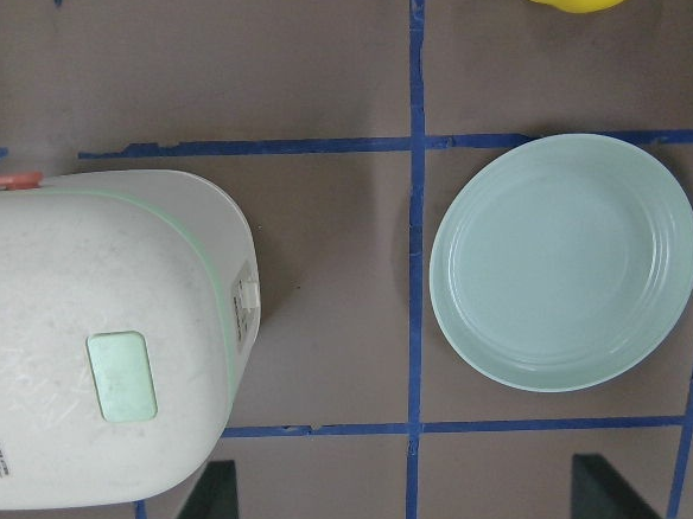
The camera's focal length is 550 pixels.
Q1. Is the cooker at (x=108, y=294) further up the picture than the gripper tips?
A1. yes

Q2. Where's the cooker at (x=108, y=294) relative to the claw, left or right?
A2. left

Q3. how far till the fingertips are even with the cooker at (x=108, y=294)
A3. 8.6 centimeters

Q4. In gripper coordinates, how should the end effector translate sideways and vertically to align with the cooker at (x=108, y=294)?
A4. left 12.3 centimeters; up 4.0 centimeters

